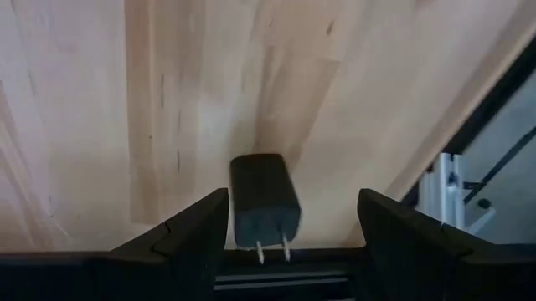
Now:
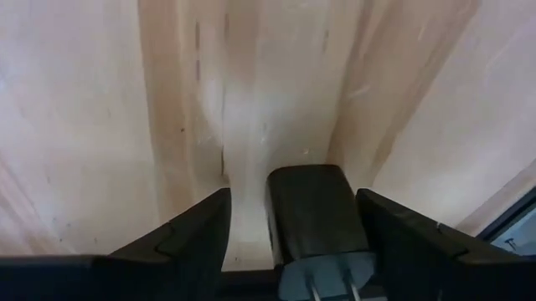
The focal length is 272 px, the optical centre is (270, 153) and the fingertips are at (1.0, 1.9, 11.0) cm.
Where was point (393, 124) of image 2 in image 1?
[299, 136]
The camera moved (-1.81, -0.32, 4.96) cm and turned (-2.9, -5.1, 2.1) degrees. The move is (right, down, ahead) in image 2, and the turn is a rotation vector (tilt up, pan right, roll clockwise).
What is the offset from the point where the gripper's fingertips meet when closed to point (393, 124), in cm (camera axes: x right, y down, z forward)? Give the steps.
In image 1: (299, 136)
Lens distortion: small
Without the rotation = (299, 136) rotated by (2.9, 5.1, -2.1) degrees = (323, 120)
Shift in x = 323 − 393 = -70 px
Pixels from centre = 323 − 270 = 53 px
Depth = (focal length × move right − pixels from centre × move ahead) ÷ shift = (272 × (-1.81) − 53 × 4.96) ÷ (-70) = (-492.32 − 262.88) ÷ (-70) = -755.2 ÷ (-70) = 10.8 cm
Right of the camera = (x − centre x) × depth ÷ focal length = (393 − 270) × 10.8 ÷ 272 = 4.9 cm
Down from the camera = (y − centre y) × depth ÷ focal length = (124 − 153) × 10.8 ÷ 272 = -1.2 cm
From the fingertips = (right, down, depth) − fingertips = (4.9, -1.2, 10.8) − (1.0, 1.9, 11.0) = (3.9, -3.1, -0.2) cm
Would the fingertips close on that exact spot? no
